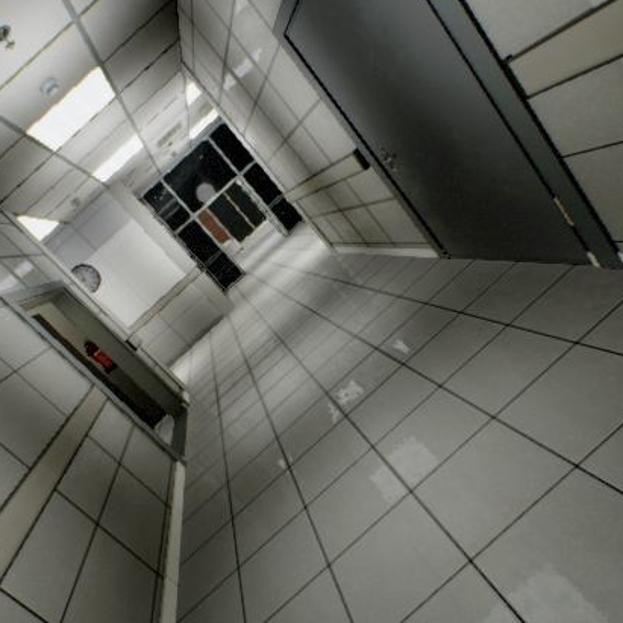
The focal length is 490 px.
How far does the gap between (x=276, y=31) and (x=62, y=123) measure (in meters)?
2.86

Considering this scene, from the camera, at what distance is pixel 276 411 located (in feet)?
13.1

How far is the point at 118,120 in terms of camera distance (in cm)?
649

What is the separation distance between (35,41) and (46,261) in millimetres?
2863

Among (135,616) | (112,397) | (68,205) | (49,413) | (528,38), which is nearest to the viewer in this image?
(528,38)

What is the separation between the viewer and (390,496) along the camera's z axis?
224cm

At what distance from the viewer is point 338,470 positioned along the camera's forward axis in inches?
106

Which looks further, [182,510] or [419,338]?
[182,510]

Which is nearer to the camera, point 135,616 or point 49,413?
point 135,616

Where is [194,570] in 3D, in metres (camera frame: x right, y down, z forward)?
(-0.72, 1.61, 2.85)

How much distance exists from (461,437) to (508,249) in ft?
4.90

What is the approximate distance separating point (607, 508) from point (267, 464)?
223 centimetres

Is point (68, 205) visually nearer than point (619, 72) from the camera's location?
No

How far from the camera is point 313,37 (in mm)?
3289

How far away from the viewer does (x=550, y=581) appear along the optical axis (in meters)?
1.47

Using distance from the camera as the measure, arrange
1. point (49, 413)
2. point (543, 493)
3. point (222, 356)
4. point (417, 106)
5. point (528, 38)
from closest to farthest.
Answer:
point (543, 493), point (528, 38), point (417, 106), point (49, 413), point (222, 356)

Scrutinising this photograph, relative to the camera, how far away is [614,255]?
2445 mm

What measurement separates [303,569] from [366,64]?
2.82 meters

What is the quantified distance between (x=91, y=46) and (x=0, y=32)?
4.08ft

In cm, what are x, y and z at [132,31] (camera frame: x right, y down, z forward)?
(-172, -266, 473)

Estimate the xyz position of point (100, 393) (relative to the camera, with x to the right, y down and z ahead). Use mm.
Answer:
(-1822, 713, 4032)

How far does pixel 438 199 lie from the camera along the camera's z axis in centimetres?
351

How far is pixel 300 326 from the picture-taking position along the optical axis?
18.1 feet
